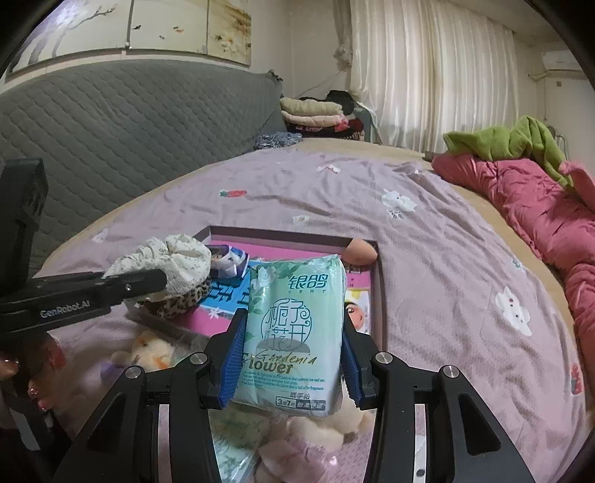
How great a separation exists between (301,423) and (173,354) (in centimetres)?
14.3

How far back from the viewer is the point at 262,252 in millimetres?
372

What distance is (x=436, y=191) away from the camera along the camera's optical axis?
0.551 metres

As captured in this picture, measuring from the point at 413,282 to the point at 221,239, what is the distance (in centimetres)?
33.2

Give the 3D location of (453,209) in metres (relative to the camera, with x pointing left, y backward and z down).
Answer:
(-0.407, -0.474, -0.115)

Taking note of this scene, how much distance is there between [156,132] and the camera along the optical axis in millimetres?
656

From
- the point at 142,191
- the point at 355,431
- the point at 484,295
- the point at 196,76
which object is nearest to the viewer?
the point at 355,431

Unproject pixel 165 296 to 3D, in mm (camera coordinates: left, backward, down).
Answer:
(110, -173, 36)

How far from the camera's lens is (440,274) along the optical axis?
0.981 feet

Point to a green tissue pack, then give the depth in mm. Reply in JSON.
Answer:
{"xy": [297, 327], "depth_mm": 97}

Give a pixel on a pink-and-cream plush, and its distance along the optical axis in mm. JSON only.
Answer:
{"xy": [316, 442], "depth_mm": 120}

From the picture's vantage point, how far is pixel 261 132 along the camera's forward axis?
4.433 ft

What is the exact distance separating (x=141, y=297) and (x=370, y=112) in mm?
2767

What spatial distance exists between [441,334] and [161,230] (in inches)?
20.66

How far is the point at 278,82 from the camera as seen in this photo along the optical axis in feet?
4.901

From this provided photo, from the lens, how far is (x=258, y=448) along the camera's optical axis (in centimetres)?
12.2

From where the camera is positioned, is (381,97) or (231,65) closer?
(231,65)

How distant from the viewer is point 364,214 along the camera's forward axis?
0.459m

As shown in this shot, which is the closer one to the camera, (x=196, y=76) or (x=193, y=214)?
(x=193, y=214)
